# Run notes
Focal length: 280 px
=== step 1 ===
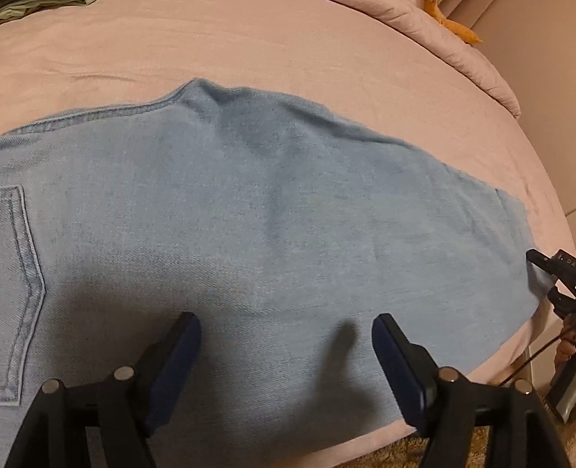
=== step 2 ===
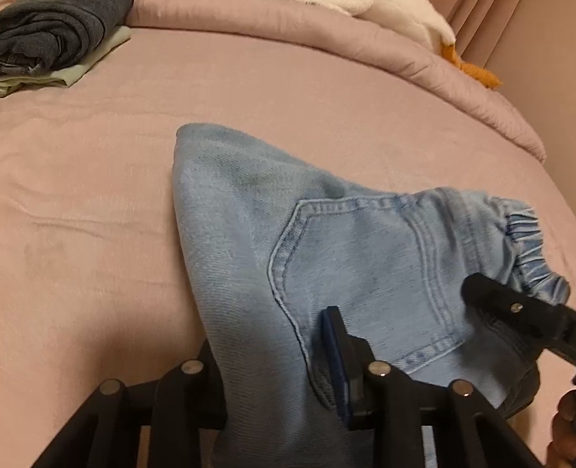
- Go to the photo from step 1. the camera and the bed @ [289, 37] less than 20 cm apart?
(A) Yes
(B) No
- B
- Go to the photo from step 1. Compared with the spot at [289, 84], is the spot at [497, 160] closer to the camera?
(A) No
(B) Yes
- A
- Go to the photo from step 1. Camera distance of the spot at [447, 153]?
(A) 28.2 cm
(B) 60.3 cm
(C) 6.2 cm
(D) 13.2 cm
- A
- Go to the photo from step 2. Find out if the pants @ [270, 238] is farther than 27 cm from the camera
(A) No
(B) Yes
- A
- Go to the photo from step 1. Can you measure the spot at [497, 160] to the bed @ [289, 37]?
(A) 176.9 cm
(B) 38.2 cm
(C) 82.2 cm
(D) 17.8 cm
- B
